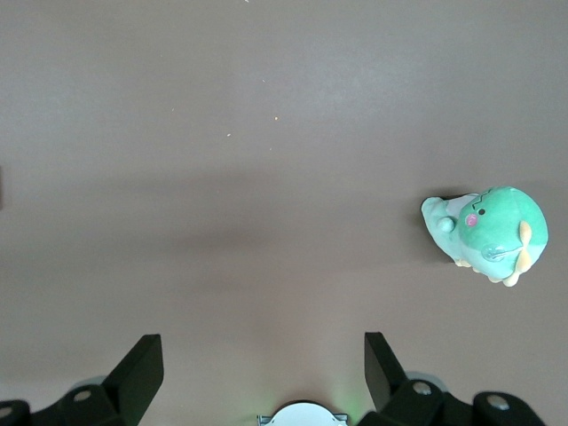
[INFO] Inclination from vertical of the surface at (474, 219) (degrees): 21 degrees
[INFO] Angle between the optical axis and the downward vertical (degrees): 15 degrees
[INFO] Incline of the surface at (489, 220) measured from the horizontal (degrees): 50 degrees
